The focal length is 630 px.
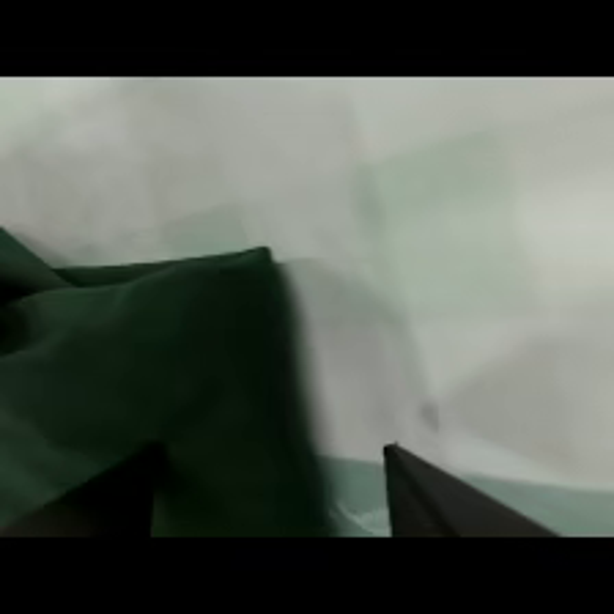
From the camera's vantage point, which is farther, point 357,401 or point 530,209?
point 357,401

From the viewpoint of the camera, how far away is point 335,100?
151 mm

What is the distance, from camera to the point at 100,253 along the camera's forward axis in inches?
9.50

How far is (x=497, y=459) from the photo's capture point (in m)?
0.152

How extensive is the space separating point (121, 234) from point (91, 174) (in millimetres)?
25

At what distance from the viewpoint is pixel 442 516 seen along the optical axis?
151mm

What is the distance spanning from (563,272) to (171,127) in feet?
0.403

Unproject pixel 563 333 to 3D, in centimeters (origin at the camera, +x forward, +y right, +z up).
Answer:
(13.0, 6.1, 0.2)

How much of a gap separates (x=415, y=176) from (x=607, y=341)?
0.053 meters

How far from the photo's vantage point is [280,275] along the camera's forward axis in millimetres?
183

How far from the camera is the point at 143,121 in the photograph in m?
0.201

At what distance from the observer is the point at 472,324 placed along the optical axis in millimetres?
145

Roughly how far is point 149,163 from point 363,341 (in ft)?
0.310

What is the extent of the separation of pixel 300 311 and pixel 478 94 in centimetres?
7.6

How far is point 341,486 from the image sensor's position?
195 millimetres

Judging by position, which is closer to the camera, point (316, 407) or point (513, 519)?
point (513, 519)

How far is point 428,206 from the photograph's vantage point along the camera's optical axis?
0.143 m

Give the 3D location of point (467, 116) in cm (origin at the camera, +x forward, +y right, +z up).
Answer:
(13.0, 4.2, 4.7)

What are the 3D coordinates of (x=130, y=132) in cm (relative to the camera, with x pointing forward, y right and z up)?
(20.8, -4.5, 6.9)

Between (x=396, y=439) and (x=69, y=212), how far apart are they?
155 millimetres

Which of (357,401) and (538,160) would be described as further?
(357,401)
